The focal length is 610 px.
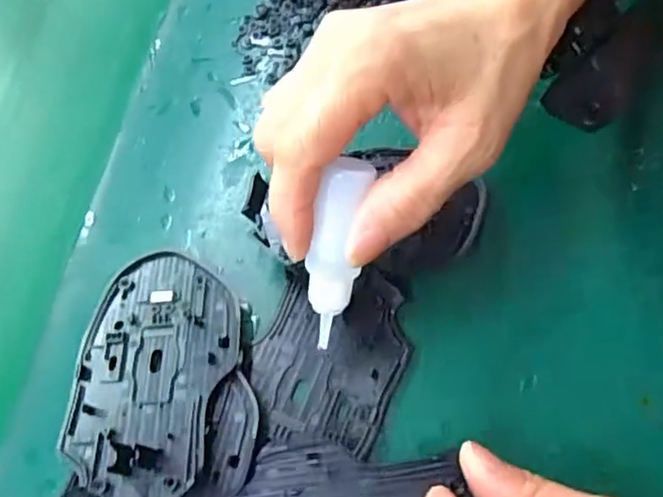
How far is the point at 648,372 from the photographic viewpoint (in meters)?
0.28

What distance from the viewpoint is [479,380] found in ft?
0.91

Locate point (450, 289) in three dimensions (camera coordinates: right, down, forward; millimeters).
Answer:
(57, 19, 290)

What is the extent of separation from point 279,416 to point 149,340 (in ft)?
0.23

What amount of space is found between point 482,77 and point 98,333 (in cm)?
20.5

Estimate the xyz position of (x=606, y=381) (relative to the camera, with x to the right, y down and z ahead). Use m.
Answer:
(0.125, 0.060, 0.277)

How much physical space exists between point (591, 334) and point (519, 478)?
0.09m

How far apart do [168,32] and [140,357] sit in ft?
0.64

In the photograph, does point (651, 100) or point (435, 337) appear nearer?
point (435, 337)

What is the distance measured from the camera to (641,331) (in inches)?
11.23

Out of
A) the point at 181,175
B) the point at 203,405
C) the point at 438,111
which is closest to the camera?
the point at 438,111

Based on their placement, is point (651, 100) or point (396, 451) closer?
point (396, 451)

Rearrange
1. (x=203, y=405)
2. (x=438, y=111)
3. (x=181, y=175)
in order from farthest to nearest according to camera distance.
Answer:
(x=181, y=175)
(x=203, y=405)
(x=438, y=111)

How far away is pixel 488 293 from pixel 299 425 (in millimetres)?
107

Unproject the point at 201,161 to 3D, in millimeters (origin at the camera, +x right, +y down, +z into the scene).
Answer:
(-69, -47, 324)

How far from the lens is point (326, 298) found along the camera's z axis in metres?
0.23

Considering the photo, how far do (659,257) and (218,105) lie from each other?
0.802 ft

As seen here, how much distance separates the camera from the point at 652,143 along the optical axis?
0.32 m

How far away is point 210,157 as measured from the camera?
325 millimetres

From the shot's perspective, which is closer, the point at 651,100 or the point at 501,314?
the point at 501,314

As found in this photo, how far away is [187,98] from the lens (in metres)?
0.34

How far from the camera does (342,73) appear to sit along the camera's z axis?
195 millimetres

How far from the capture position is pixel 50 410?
11.17 inches
